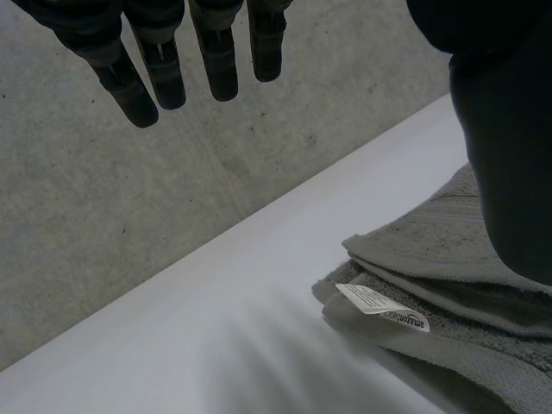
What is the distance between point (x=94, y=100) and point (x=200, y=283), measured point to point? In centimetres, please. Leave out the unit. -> 36.9
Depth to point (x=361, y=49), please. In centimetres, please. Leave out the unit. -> 77.7
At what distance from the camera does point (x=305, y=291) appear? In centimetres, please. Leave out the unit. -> 31.6
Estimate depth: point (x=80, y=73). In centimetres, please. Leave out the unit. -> 56.1
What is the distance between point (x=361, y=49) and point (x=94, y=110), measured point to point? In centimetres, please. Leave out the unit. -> 58.3
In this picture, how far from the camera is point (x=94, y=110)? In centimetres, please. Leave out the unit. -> 57.4
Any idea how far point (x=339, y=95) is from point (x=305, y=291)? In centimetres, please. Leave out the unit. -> 57.1
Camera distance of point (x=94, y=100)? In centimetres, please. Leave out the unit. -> 57.3
